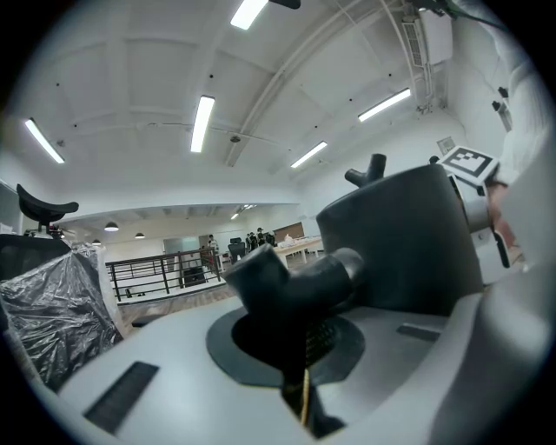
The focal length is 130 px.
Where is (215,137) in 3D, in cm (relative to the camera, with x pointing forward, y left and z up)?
(283.8, 163.6, 217.4)

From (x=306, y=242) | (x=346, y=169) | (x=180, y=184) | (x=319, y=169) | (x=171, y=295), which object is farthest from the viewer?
(x=319, y=169)

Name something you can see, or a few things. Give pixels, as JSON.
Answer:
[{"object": "stubby dark spout", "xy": [296, 282]}]

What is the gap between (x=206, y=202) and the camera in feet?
11.08

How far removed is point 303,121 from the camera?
281.9 cm

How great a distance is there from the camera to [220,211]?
16.463ft

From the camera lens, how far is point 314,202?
5166 millimetres

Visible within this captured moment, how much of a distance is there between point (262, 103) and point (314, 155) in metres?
2.45

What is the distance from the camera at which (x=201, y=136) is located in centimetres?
189.6

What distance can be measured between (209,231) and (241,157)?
116.26 inches

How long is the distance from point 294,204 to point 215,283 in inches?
176.81

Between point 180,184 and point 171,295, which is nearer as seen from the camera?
point 171,295

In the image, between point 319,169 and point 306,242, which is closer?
point 306,242

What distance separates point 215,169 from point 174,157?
4.222 feet

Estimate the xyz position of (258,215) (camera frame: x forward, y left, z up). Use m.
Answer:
(5.917, 0.958, 0.273)

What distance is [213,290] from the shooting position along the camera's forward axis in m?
2.67

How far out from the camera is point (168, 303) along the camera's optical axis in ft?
6.43

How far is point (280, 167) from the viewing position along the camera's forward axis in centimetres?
446.4
